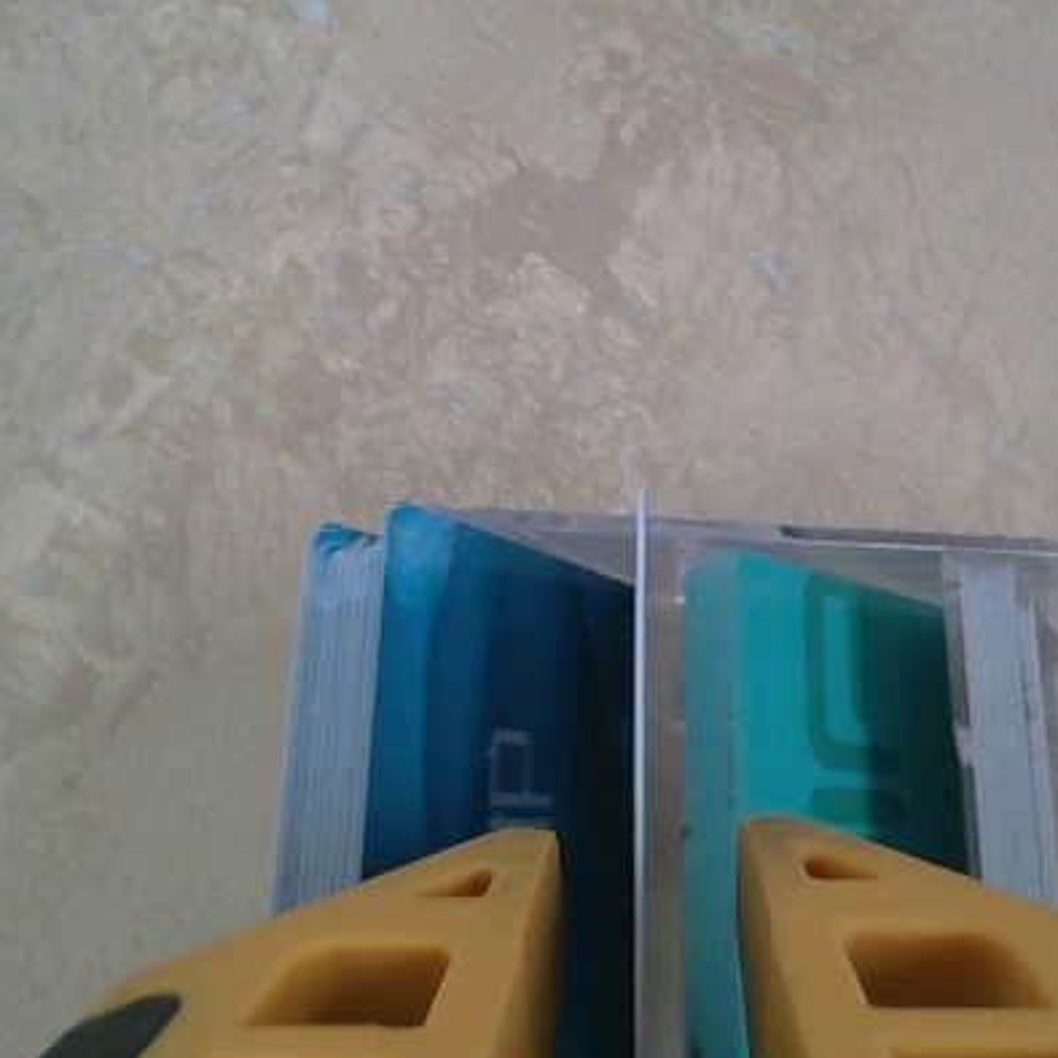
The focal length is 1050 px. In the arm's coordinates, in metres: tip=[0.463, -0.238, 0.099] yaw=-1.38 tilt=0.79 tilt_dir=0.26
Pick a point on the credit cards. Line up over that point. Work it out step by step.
Credit cards: at (817, 694)
Where the gripper would land: (653, 860)
Error right in the picture ≈ 0.020 m
Error up in the picture ≈ 0.020 m
Picture right, in the arm's axes = (cos(yaw), sin(yaw)) = (cos(-1.38), sin(-1.38)) = (0.190, -0.982)
Picture up, in the arm's axes = (-sin(yaw), cos(yaw)) = (0.982, 0.190)
Move = error right * picture right + error up * picture up = 0.020 * (0.190, -0.982) + 0.020 * (0.982, 0.190) = (0.023, -0.016) m
New position = tip + move = (0.463, -0.238) + (0.023, -0.016) = (0.486, -0.254) m
Distance to move = sqrt(0.023^2 + (-0.016)^2) = 0.028 m
Lined up to begin with (within 0.02 m)? 0.028 >= 0.02, so no
